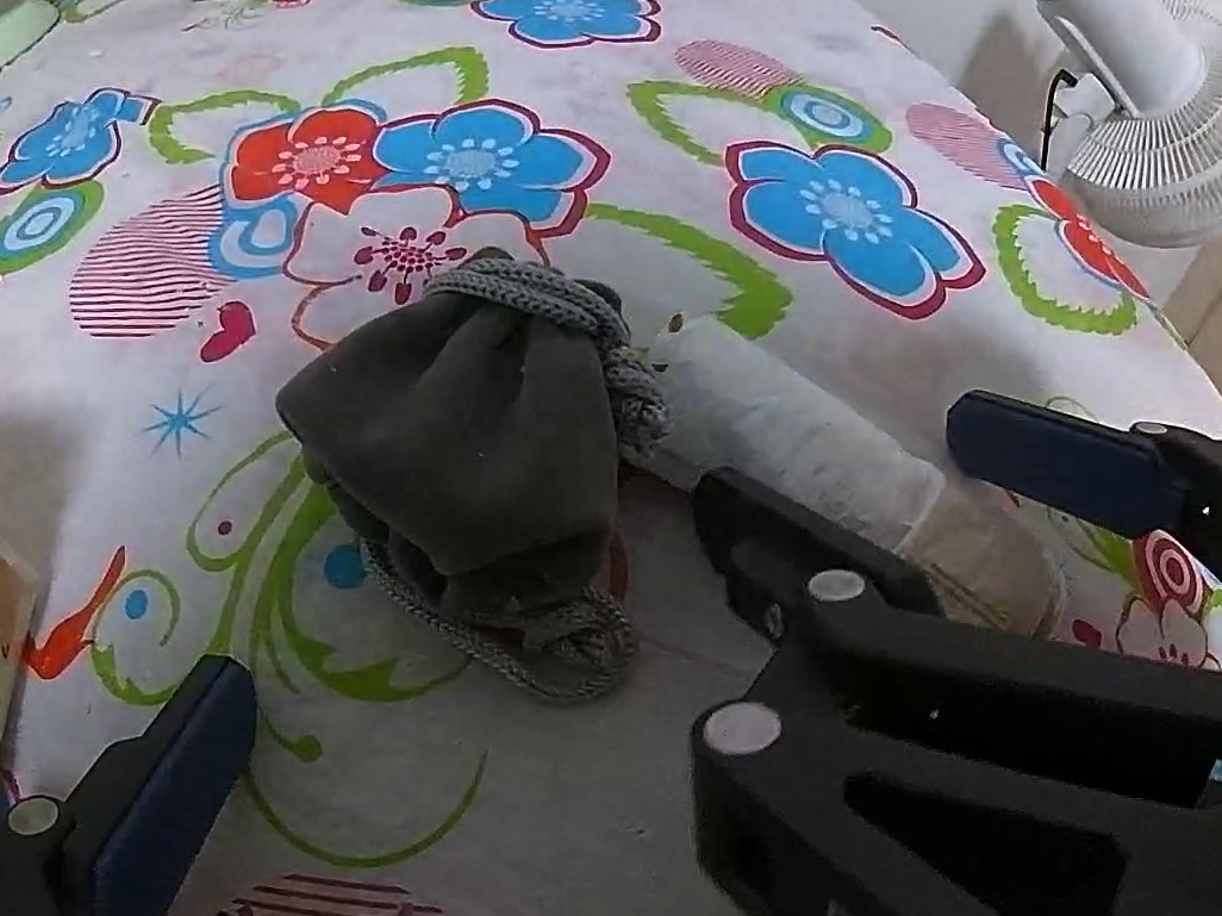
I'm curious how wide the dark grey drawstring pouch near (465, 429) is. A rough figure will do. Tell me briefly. Something like 6 cm.
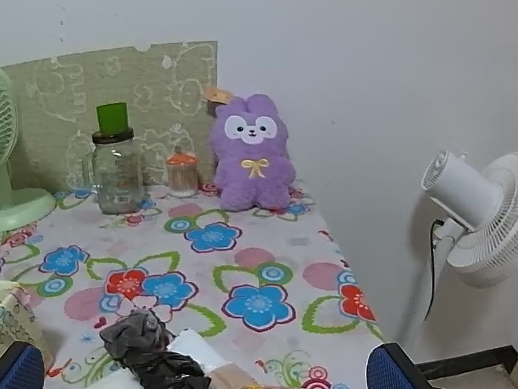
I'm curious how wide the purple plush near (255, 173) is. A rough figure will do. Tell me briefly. Something like 12 cm.
